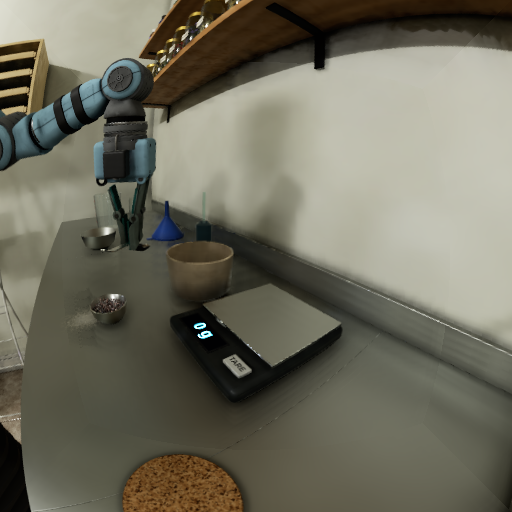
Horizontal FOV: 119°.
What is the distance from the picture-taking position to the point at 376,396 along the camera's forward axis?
0.242 m

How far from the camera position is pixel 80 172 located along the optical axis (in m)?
1.020

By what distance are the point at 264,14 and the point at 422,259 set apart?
50.7cm

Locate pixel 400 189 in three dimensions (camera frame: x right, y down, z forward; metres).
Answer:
(0.224, -0.103, 0.328)

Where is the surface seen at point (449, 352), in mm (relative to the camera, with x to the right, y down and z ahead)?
(297, 148, 277)

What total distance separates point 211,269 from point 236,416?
24.6cm

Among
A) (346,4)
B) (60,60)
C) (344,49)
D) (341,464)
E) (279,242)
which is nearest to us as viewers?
(341,464)

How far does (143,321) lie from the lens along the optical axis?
362 mm

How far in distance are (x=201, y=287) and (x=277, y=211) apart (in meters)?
0.251

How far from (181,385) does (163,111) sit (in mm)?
1247

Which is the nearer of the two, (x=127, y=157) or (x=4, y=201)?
(x=127, y=157)

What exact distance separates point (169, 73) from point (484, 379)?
1033mm

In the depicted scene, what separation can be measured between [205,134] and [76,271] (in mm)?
581

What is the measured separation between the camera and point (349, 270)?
43.1cm

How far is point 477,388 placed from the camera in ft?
0.711

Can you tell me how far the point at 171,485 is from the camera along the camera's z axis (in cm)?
13.3

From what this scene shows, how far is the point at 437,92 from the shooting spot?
23.6 centimetres

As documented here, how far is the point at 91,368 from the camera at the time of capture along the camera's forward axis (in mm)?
247

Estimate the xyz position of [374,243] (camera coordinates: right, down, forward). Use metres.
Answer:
(0.199, -0.021, 0.383)

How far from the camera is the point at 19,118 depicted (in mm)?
217

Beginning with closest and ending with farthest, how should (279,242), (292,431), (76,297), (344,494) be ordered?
(344,494)
(292,431)
(76,297)
(279,242)

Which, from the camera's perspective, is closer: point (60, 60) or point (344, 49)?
point (344, 49)

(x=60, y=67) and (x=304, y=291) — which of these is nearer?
(x=304, y=291)
